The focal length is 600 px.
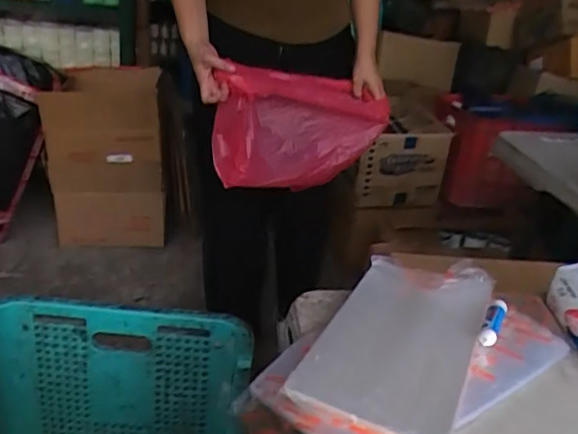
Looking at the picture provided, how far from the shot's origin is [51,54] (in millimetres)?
2282

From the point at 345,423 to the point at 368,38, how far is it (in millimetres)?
970

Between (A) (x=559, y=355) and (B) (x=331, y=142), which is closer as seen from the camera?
(A) (x=559, y=355)

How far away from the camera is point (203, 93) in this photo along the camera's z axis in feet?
3.809

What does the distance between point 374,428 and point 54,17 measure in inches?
81.53

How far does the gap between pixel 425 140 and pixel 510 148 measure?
27.28 inches

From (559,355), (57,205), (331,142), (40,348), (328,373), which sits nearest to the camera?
(328,373)

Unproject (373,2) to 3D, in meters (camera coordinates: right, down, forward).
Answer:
(0.173, -0.440, 1.234)

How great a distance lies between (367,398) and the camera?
1.551ft

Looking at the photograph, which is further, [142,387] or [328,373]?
[142,387]

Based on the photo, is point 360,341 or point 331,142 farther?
point 331,142

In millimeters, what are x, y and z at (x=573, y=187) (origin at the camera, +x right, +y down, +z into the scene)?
(495, -52, 1049)

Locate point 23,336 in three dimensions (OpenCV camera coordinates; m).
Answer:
(-0.369, 0.165, 0.837)

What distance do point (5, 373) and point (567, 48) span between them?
2485 millimetres

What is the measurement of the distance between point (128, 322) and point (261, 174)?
485 mm

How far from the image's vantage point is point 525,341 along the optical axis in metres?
0.578

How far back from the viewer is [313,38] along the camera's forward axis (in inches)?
49.29

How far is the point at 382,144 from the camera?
6.098ft

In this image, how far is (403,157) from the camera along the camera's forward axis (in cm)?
189.0

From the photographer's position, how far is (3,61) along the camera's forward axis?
1864 mm

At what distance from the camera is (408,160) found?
1.897m

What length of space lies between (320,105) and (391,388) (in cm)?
84.6

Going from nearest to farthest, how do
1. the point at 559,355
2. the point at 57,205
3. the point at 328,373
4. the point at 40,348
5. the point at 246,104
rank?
the point at 328,373 < the point at 559,355 < the point at 40,348 < the point at 246,104 < the point at 57,205
